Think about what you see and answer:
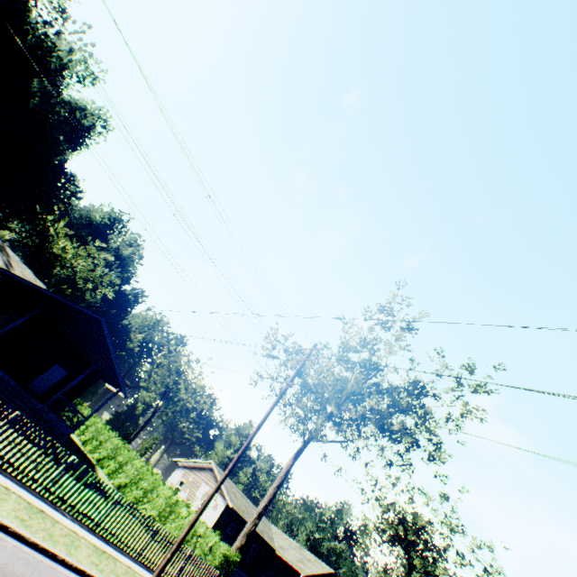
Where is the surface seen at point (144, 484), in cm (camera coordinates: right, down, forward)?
(-1036, 1412, 2078)

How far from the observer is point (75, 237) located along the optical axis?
6725cm

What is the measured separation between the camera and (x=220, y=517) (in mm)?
29016

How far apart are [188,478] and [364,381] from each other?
27112 mm

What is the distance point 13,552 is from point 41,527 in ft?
5.87

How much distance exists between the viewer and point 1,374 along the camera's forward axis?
16328mm

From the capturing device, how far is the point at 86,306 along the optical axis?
187 ft

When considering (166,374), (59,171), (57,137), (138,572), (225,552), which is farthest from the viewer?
(166,374)

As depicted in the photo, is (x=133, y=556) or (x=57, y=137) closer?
(x=133, y=556)

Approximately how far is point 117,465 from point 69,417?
628cm

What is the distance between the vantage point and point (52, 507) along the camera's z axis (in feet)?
30.6

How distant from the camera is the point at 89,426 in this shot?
30.7 metres

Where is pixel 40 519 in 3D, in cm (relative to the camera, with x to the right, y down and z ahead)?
(-679, 632, 788)

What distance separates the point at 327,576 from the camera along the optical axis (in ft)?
110

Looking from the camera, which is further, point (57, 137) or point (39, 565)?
point (57, 137)

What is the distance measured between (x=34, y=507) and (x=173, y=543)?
7079mm

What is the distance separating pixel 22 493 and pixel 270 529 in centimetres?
3902

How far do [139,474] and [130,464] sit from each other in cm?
222

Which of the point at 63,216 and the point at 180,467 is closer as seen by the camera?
the point at 180,467

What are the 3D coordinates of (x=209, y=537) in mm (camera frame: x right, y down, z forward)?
(-4307, 13609, 15750)

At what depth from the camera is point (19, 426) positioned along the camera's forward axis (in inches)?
365

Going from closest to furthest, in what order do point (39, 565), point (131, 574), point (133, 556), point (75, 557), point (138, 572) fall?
1. point (39, 565)
2. point (75, 557)
3. point (131, 574)
4. point (138, 572)
5. point (133, 556)

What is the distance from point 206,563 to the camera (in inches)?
548
